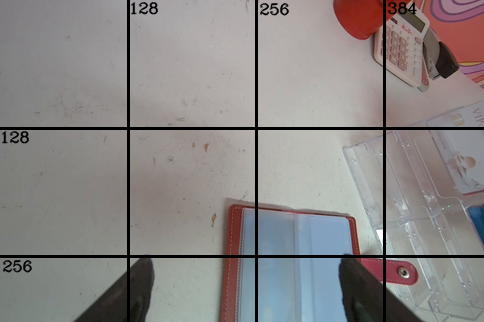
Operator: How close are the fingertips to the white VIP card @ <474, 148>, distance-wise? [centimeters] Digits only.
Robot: 30.9
